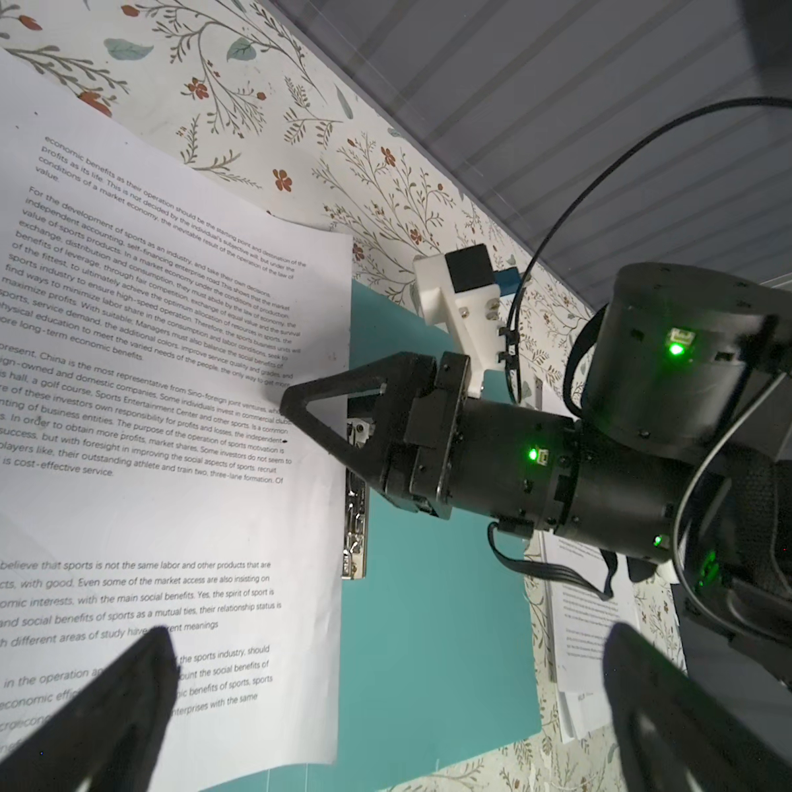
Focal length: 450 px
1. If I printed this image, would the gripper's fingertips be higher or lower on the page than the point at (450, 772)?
Higher.
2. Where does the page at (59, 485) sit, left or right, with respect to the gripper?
Left.
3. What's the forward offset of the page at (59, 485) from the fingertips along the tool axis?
9.4cm.
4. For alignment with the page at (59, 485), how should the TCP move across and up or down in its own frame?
Left 13.8cm / down 2.9cm.
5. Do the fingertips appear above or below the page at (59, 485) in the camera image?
Below.
